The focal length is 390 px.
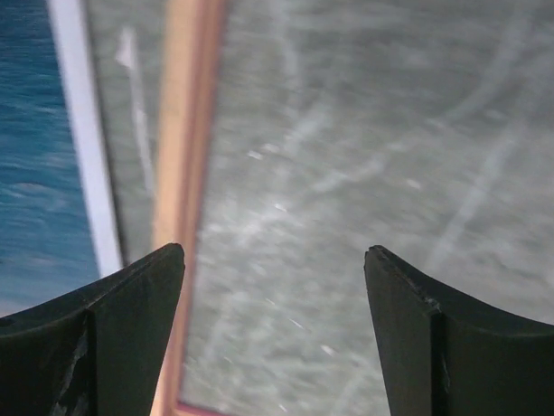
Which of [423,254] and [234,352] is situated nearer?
[423,254]

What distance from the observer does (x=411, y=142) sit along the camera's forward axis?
0.213 metres

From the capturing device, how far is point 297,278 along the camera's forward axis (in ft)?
0.842

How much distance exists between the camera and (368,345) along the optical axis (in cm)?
26.6

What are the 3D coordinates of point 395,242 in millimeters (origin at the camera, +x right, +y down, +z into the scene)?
(72, 21, 236)

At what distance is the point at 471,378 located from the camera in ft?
0.205

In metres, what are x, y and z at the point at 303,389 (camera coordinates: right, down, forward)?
(0.020, 0.134, 0.291)

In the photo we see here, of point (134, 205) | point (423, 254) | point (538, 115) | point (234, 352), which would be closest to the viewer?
point (538, 115)

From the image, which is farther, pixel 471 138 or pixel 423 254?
pixel 423 254

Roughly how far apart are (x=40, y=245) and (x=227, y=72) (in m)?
0.183

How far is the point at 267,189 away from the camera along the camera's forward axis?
0.781ft

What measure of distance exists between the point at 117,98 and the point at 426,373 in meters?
0.221

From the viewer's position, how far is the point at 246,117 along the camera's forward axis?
224 millimetres

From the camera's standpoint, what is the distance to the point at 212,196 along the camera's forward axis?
246 millimetres

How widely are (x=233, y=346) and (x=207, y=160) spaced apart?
0.139 metres

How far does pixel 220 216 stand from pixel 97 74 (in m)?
0.110

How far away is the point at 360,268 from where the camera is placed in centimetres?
24.6

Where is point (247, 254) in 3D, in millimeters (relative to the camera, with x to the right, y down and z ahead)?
(-19, 30, 257)

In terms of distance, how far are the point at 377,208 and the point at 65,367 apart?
18.8cm

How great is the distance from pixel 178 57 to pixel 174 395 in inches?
10.02

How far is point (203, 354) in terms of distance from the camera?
0.970 feet

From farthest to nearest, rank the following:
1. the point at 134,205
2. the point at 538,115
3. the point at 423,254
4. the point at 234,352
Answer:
the point at 234,352 > the point at 134,205 > the point at 423,254 > the point at 538,115

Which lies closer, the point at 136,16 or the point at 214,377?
the point at 136,16
